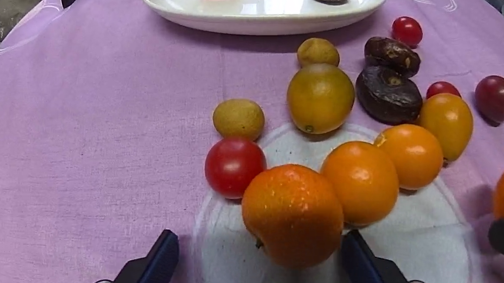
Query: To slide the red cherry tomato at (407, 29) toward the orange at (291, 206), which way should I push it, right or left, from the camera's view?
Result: left
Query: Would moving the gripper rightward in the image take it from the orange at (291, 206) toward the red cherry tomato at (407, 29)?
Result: yes
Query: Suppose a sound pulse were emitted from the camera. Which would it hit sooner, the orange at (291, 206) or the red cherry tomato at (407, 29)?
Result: the orange
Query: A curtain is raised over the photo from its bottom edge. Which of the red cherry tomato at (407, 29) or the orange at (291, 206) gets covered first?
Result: the orange
